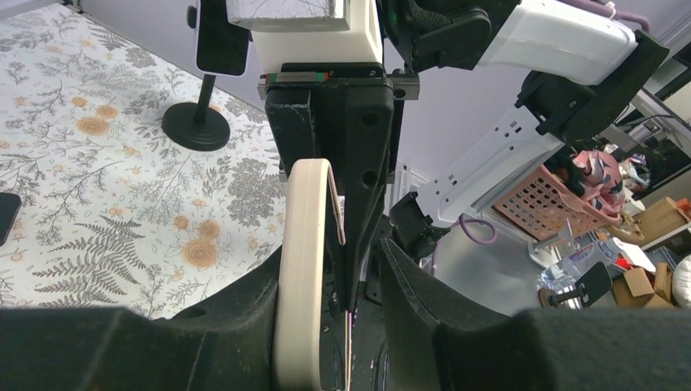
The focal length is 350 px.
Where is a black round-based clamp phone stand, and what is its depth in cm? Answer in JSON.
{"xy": [195, 125], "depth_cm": 60.8}
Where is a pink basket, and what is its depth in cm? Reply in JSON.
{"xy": [539, 205], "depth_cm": 88.9}
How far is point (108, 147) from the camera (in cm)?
51.6
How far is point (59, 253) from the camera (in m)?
0.397
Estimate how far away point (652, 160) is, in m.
4.295
